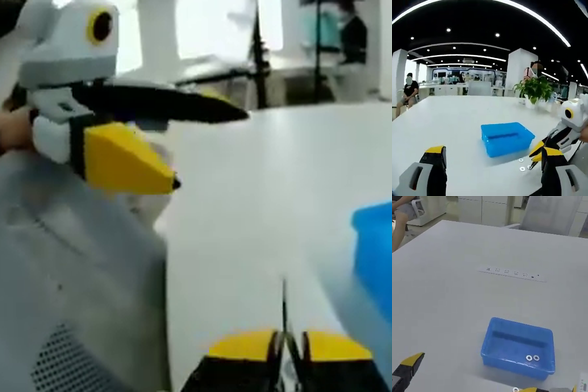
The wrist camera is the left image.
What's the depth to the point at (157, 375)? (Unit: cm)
17.4 centimetres
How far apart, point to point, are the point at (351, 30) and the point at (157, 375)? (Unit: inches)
97.8 inches
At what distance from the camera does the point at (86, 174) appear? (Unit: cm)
12.8 centimetres
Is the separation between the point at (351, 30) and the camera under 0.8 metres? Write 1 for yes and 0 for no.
0
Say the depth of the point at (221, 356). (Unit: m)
0.079 metres
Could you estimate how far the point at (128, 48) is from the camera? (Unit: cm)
367.6 centimetres
